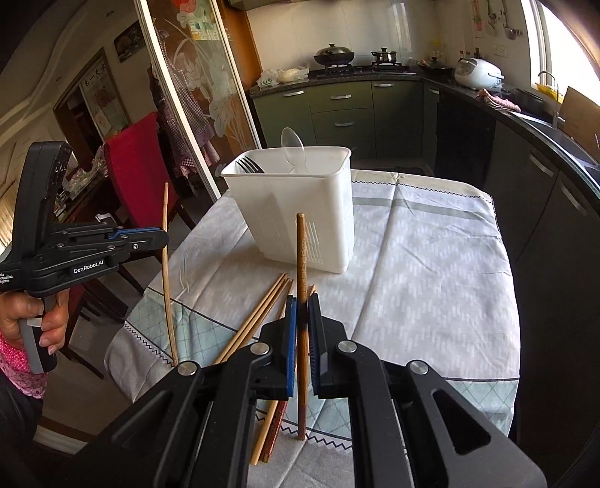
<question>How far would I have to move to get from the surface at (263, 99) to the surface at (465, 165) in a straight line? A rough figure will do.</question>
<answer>Just about 1.44 metres.</answer>
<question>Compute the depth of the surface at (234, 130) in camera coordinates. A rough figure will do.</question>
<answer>The camera is 1.27 metres from the surface at (234, 130).</answer>
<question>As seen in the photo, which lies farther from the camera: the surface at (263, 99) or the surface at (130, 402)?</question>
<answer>I'd go with the surface at (263, 99).</answer>
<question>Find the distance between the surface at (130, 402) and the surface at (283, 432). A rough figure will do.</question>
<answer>The distance is about 0.25 metres.</answer>
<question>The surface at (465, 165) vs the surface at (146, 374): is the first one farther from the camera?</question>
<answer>Yes</answer>
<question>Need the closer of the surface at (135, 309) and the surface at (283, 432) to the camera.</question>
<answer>It's the surface at (283, 432).</answer>
